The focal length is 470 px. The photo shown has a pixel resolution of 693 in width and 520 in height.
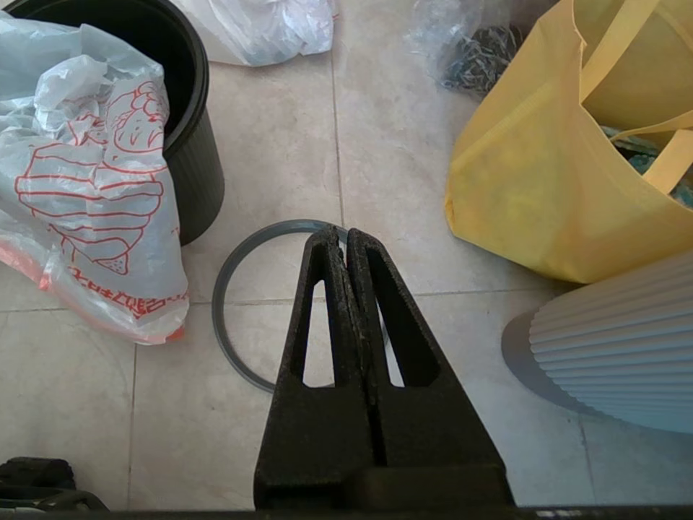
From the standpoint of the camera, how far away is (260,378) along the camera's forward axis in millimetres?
632

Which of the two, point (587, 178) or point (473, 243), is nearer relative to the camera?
point (587, 178)

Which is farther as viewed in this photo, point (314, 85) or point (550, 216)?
point (314, 85)

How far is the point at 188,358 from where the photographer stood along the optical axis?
0.634 meters

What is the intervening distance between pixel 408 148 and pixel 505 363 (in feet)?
1.169

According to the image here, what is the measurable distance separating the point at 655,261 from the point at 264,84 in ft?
1.954

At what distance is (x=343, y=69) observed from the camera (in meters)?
0.768

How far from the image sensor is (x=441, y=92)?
0.771 meters

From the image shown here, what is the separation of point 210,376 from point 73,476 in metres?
0.214

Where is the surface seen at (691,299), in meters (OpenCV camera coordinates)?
(0.263, 0.030, 0.370)

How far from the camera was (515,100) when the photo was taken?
54.6 centimetres

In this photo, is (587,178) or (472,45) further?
(472,45)

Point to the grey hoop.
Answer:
[229,317]

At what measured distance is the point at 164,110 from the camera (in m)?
0.469

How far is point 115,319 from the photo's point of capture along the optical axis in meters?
0.516

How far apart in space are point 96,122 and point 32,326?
340 mm

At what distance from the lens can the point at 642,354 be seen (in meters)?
0.426

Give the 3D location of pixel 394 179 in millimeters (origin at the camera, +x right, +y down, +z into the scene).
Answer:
(72, -125, 729)
